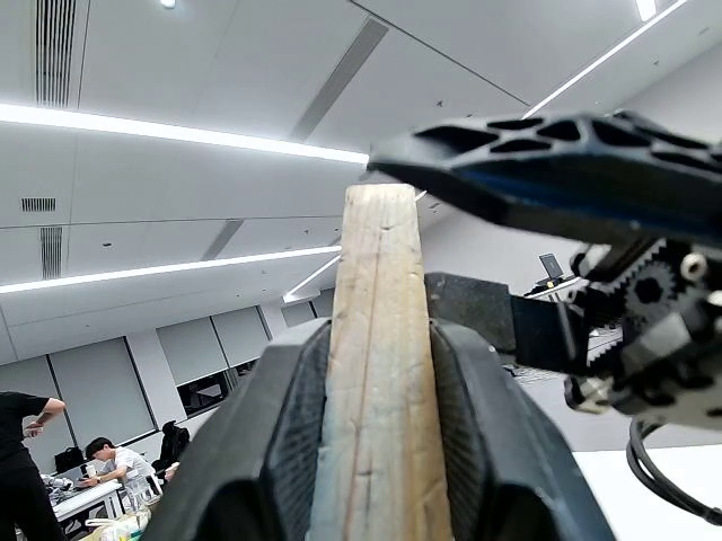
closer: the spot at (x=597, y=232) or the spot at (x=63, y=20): spot at (x=597, y=232)
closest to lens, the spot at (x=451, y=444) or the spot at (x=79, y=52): spot at (x=451, y=444)
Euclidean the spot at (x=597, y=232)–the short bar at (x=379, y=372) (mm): 62
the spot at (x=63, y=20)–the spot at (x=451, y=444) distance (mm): 2092
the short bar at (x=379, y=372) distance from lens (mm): 87
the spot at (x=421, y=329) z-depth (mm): 94
